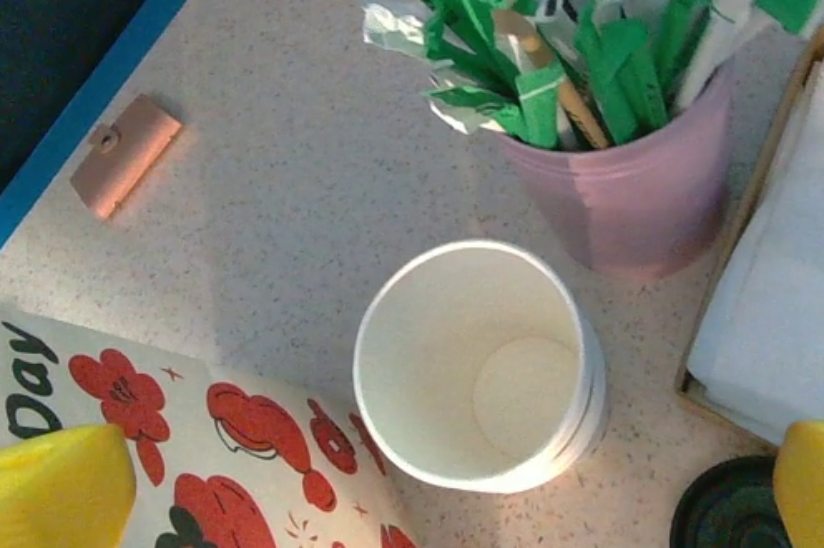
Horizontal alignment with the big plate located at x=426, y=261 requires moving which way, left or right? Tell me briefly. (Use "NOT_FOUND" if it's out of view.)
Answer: NOT_FOUND
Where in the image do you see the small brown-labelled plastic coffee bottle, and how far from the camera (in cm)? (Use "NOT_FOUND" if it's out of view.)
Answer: NOT_FOUND
